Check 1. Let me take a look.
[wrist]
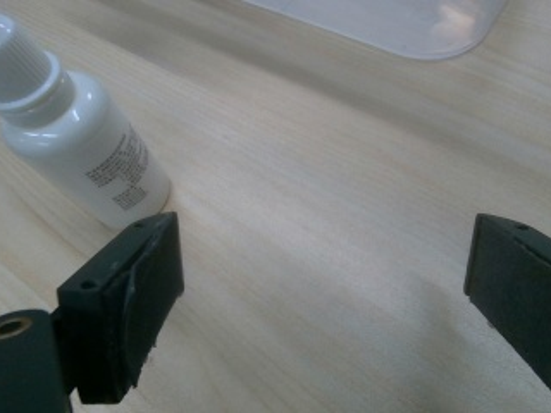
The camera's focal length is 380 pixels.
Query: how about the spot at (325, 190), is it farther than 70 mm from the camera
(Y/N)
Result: Y
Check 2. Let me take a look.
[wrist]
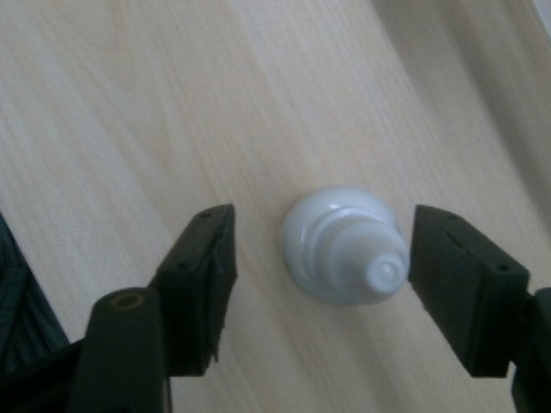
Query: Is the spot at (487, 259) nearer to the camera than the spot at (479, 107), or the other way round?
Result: spot at (487, 259)
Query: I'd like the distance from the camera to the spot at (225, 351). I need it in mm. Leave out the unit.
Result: 141
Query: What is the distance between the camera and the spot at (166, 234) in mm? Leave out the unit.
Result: 139
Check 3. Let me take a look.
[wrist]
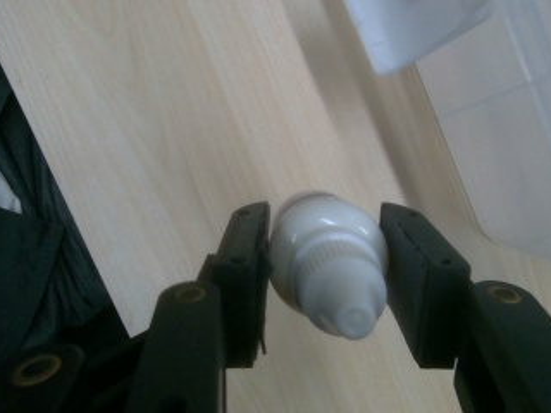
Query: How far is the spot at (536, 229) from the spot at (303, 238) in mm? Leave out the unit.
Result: 162
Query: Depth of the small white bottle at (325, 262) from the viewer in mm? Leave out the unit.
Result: 79
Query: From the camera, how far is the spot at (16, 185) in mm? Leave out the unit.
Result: 307
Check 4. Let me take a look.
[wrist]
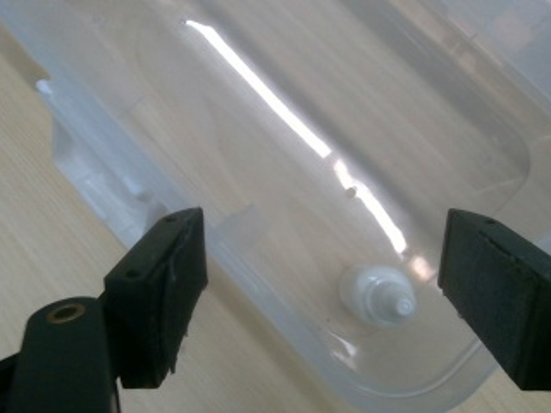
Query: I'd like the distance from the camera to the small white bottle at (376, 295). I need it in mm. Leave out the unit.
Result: 195
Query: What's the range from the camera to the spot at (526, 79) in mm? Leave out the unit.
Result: 243
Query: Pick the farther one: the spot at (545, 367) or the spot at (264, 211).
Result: spot at (264, 211)
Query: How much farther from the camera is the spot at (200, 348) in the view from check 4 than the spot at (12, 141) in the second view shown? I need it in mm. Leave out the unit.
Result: 89
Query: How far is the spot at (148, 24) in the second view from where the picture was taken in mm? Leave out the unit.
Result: 138
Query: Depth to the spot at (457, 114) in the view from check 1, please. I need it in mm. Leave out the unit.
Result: 145
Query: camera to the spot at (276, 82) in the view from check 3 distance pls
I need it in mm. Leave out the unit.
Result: 211
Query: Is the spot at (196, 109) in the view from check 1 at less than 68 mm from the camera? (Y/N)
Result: N
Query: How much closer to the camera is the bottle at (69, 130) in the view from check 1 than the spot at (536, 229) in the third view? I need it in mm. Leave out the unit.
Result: 88
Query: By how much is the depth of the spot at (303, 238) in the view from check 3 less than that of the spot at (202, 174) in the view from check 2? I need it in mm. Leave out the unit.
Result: 52
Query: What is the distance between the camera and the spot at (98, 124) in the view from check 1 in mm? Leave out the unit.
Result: 103
